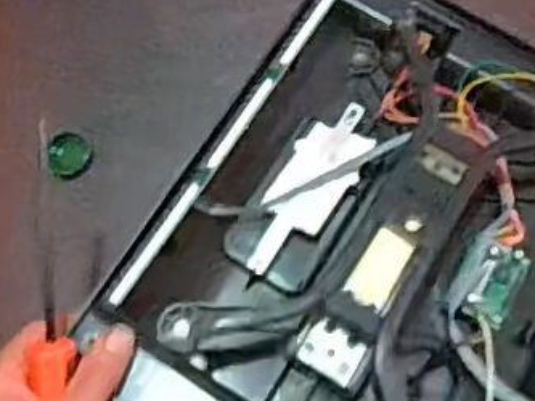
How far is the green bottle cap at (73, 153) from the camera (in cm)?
64.4
